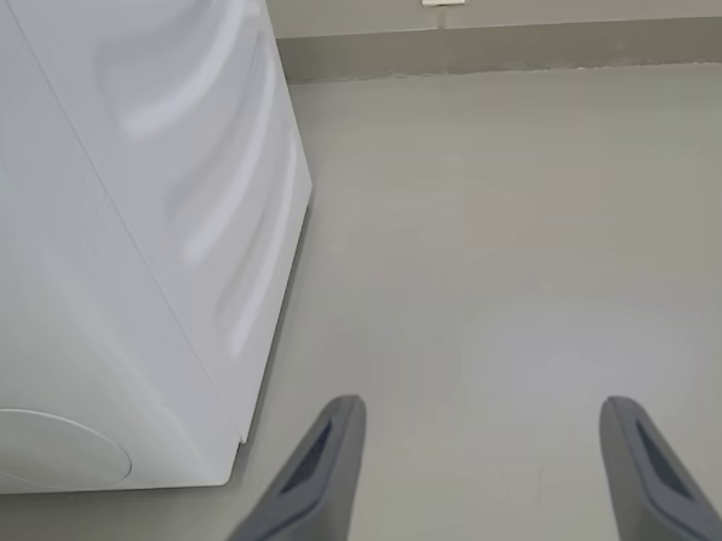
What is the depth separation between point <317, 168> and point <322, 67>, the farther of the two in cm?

20.4cm

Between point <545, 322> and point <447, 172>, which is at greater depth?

point <447, 172>

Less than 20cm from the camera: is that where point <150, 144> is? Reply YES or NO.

NO

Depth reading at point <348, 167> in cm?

82.1cm

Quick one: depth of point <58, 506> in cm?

48.9cm

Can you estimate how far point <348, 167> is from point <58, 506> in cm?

50.9cm

